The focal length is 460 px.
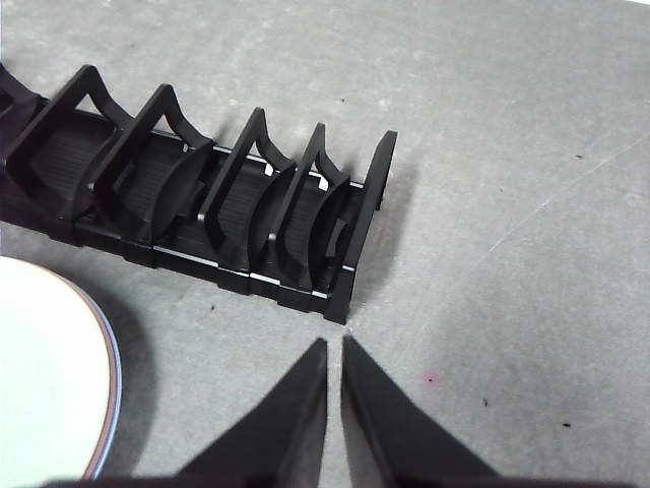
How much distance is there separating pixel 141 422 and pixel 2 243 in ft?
0.597

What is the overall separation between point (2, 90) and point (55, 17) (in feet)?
0.616

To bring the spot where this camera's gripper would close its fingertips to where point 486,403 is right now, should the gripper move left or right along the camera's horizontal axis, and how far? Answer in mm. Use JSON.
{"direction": "right", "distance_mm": 100}

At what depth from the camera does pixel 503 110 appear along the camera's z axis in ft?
1.494

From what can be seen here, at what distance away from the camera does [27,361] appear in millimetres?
296

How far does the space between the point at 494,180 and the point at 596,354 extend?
163 mm

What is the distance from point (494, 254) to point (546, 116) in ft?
0.596

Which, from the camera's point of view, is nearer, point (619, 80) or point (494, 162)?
point (494, 162)

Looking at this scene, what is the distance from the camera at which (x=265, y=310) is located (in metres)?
0.329

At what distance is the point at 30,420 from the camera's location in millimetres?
276

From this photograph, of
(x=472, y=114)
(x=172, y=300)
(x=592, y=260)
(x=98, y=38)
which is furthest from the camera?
(x=98, y=38)

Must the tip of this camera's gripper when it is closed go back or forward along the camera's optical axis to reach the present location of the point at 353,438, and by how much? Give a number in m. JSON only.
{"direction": "back", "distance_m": 0.024}

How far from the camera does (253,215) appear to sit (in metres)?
0.333

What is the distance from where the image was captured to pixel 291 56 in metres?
0.482

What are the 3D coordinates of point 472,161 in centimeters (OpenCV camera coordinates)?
(12.7, -7.4, 41.7)

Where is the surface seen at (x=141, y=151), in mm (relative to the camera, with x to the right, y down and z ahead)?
(-153, -73, 369)

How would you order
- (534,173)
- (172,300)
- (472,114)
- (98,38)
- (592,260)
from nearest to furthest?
(172,300)
(592,260)
(534,173)
(472,114)
(98,38)

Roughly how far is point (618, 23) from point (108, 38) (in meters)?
0.584

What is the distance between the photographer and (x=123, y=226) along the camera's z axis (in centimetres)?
31.2

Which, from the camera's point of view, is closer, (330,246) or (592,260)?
(330,246)

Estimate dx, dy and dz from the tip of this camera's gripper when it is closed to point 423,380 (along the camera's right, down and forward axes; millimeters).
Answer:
(59, 63, 185)

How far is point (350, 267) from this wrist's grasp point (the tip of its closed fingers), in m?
0.140

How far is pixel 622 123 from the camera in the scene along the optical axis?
45.4 cm

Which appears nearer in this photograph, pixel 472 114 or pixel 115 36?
pixel 472 114

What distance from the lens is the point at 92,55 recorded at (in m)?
0.465

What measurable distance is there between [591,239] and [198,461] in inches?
15.20

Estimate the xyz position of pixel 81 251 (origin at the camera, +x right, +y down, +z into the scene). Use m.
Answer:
(-0.189, 0.007, 0.346)
